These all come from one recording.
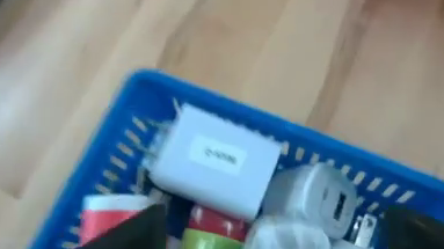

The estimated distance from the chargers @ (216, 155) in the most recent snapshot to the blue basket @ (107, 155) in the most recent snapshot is 5.2 cm.
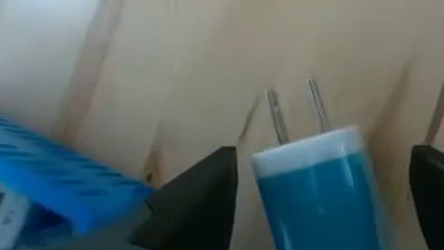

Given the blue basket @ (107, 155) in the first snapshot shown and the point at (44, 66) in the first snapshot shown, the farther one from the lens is the point at (44, 66) in the first snapshot shown.
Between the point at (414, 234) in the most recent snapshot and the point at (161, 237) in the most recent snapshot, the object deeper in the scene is the point at (414, 234) in the most recent snapshot.
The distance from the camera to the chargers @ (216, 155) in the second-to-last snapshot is 15.9 cm.
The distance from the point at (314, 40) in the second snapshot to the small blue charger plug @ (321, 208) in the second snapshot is 5.6 cm.
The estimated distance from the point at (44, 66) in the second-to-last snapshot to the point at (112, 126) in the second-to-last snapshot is 11.2 cm.
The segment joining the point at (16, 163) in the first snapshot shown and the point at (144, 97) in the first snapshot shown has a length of 10.7 cm.
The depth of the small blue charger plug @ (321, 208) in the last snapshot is 9.8 cm.
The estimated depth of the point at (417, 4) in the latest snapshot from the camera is 11.5 cm.
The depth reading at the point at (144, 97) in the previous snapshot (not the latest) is 17.8 cm.
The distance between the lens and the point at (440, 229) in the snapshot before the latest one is 8.2 cm.
